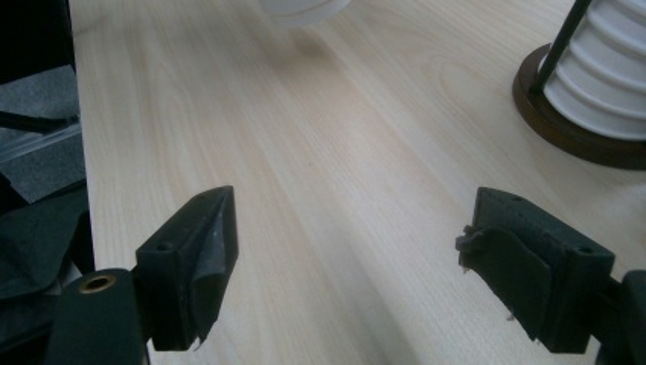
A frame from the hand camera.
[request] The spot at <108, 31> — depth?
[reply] 30.8 cm
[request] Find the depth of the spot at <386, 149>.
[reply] 20.5 cm
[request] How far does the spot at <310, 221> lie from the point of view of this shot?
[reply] 18.2 cm
